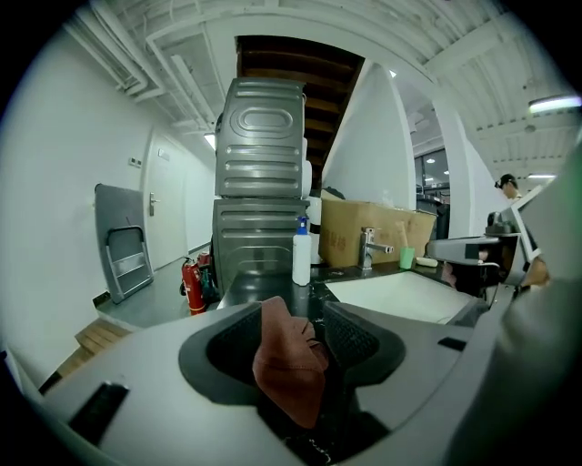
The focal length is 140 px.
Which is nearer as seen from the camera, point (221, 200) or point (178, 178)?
point (221, 200)

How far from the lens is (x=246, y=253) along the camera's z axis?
73.7 cm

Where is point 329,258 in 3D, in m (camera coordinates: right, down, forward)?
(0.238, 0.155, 0.880)

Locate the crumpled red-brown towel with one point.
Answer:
(289,364)

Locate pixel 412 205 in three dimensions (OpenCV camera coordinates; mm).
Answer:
(900, -221, 841)

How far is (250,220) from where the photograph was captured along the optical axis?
0.716 meters

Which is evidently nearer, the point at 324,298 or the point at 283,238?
the point at 324,298

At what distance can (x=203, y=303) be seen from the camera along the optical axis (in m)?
0.920

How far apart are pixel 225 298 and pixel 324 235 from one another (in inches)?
30.45

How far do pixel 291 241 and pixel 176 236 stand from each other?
98.90 inches

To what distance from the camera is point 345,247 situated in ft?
2.282

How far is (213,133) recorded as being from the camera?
6.433ft

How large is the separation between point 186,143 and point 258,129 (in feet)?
9.044

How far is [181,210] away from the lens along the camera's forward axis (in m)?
2.228

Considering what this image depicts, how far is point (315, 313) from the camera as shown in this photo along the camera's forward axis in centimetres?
27.1

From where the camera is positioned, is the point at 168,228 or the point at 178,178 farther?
the point at 178,178

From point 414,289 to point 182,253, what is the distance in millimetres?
3203

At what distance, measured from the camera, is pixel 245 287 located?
37.1cm
